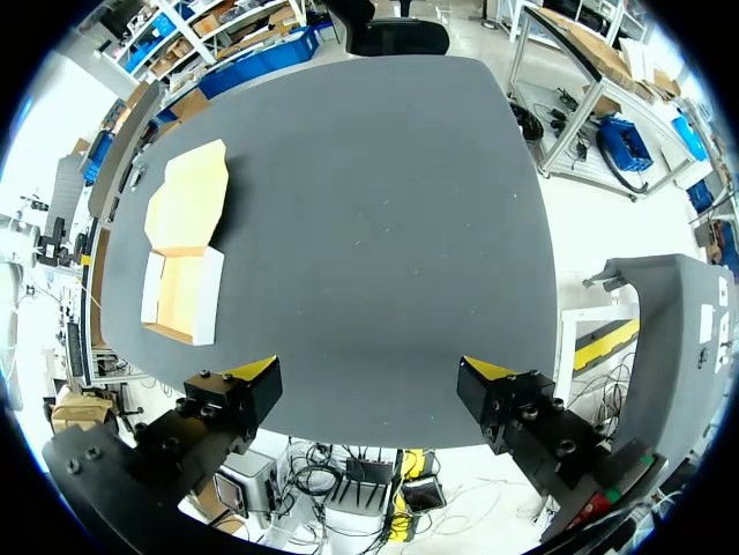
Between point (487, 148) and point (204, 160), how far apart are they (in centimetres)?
44.9

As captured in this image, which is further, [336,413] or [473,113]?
[473,113]

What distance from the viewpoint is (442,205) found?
28.2 cm

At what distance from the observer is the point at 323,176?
1.043ft

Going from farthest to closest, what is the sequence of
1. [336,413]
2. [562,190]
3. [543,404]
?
[562,190], [336,413], [543,404]

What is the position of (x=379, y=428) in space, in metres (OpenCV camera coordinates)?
(0.009, 0.179, 0.251)

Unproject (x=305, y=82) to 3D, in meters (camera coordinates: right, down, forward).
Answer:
(-0.140, -0.409, 0.374)

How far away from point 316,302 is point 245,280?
0.12 meters

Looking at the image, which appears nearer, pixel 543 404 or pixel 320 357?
pixel 543 404

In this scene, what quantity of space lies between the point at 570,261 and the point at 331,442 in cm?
121.6

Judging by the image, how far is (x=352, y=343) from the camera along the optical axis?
27.3cm

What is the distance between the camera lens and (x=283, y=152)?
341mm

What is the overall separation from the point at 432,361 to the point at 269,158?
1.266 ft

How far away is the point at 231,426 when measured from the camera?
62mm

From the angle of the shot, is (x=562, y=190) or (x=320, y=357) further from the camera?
(x=562, y=190)

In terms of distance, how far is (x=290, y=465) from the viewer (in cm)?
85.5

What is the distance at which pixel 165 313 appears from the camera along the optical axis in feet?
1.11

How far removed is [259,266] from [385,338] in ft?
0.64

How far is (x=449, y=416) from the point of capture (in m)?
0.24

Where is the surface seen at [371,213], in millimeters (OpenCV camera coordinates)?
(-1, -80, 296)

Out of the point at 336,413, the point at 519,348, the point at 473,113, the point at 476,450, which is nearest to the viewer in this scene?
the point at 519,348

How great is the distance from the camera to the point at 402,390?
0.26 meters

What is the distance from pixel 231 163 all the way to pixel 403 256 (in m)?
0.36
